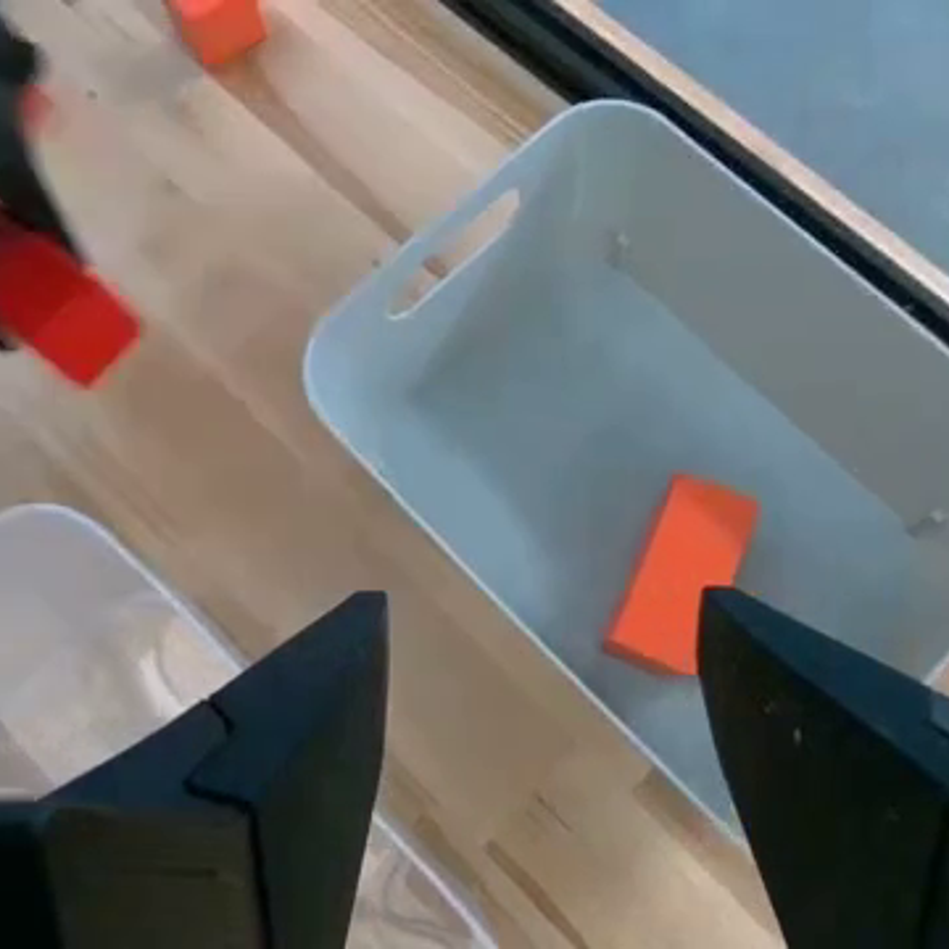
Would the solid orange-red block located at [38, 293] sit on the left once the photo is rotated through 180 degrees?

no

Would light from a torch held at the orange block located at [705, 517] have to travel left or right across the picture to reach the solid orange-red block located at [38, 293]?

left

